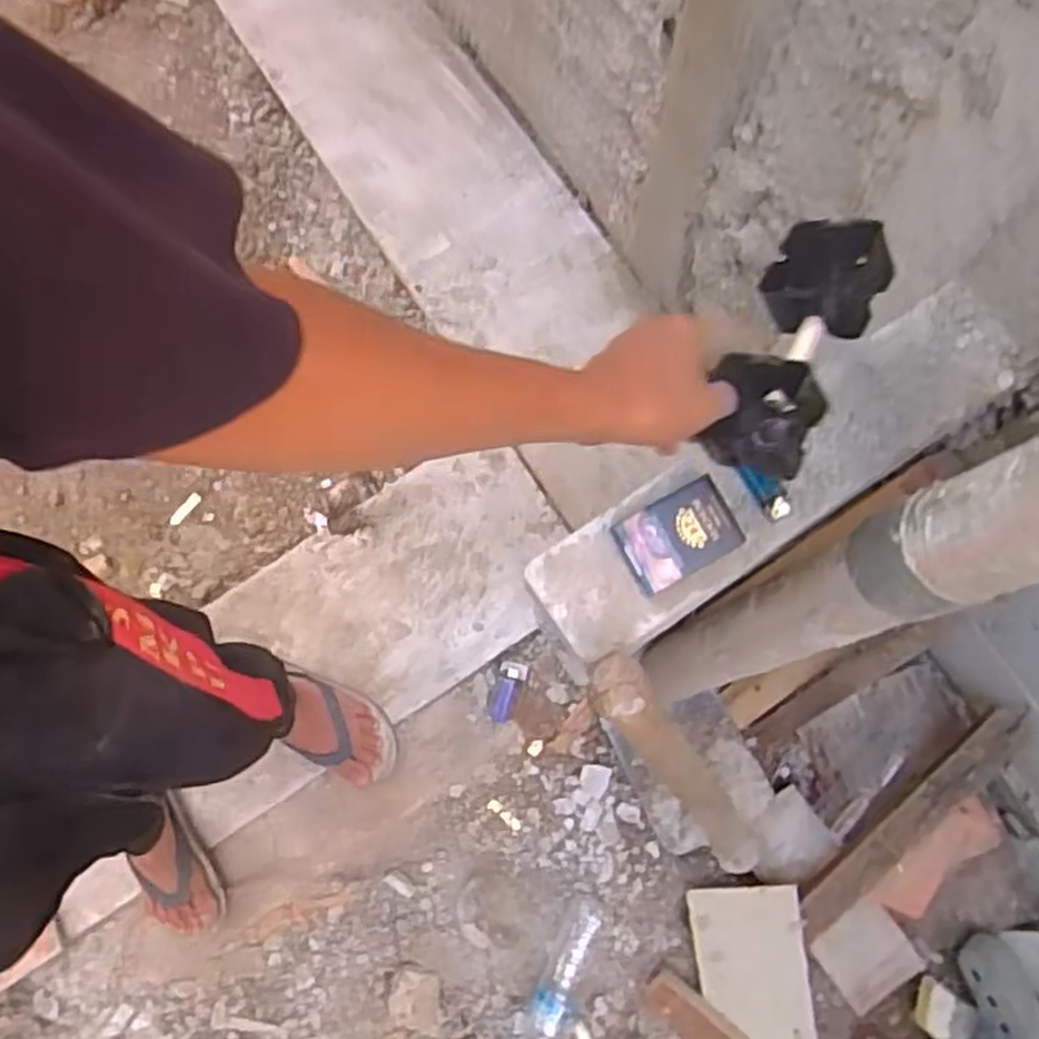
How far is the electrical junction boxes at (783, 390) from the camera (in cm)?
58.2
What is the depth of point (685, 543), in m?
0.66
